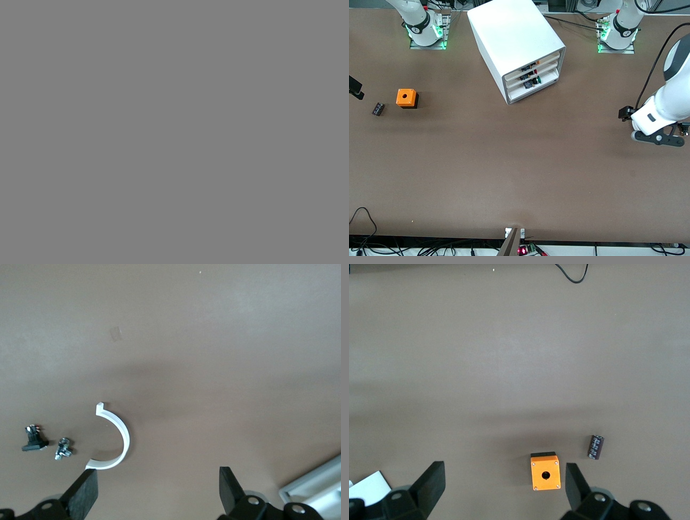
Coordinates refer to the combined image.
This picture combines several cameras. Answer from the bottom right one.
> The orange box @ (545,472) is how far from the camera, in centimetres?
approx. 54.3 centimetres
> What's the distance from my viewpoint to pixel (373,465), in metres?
approx. 0.609 metres
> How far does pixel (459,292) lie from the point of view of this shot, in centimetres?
approx. 56.4 centimetres
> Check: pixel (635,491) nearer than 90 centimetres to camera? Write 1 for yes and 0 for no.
1
